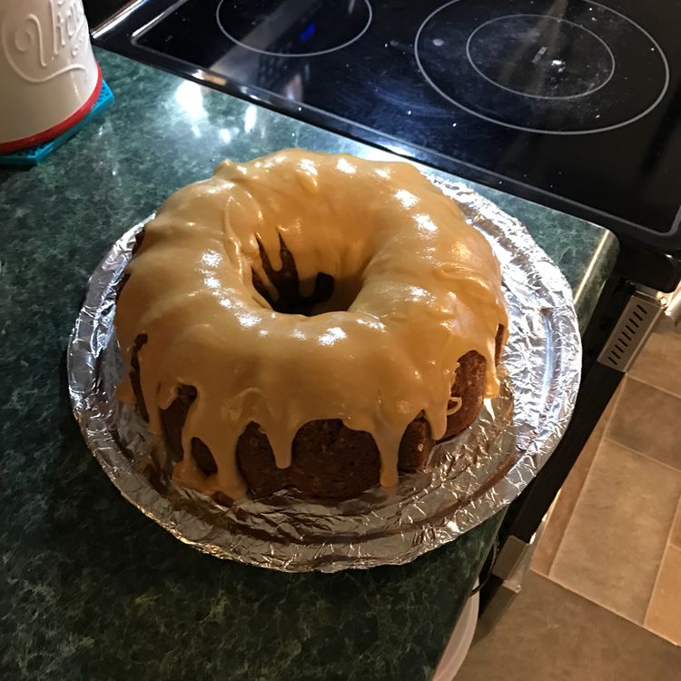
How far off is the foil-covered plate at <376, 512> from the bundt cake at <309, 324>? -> Approximately 12.7 centimeters
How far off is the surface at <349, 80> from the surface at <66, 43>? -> Approximately 26.2 centimeters
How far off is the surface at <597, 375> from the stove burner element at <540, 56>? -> Approximately 31.1 centimeters
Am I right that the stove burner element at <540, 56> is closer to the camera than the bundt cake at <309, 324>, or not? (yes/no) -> No
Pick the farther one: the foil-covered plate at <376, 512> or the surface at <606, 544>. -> The surface at <606, 544>
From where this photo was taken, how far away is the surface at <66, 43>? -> Approximately 86.6 centimeters
